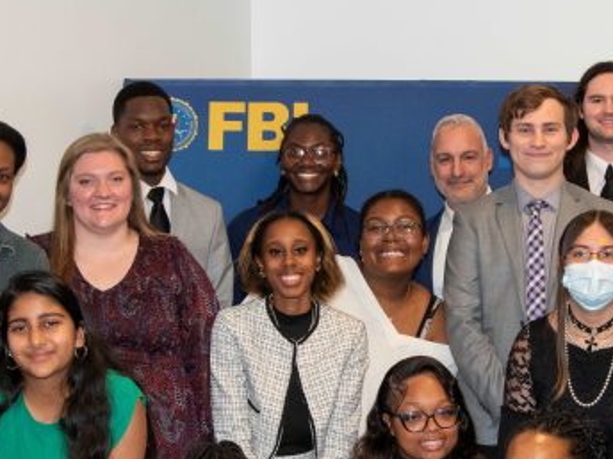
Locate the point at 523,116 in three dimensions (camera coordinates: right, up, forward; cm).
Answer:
(68, 36, 449)

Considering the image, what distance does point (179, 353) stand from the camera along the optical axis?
4.24 metres

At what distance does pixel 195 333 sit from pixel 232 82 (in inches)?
77.4

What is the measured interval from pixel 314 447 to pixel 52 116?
6.90ft

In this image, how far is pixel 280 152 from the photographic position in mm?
5186

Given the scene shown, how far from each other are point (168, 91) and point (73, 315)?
2.31 meters

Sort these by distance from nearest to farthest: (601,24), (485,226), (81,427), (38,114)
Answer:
(81,427), (485,226), (38,114), (601,24)

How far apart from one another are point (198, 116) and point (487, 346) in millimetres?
2074

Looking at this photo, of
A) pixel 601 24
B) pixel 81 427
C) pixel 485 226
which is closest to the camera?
pixel 81 427

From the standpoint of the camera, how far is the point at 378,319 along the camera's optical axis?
4.46m

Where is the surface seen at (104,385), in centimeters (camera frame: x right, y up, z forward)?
(-53, -41, 375)

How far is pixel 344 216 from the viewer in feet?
16.9

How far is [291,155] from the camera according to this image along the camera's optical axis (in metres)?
5.12

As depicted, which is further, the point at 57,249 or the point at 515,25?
the point at 515,25

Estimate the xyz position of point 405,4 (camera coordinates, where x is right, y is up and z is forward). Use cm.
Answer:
(49, 111, 705)

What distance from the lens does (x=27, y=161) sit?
555 cm

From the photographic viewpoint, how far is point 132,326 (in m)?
4.17

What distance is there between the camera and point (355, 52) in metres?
7.15

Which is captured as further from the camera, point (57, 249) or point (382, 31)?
point (382, 31)

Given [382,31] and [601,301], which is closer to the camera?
[601,301]

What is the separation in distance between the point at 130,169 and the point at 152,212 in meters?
0.77

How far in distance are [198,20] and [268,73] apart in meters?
0.59

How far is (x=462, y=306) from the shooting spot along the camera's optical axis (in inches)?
173
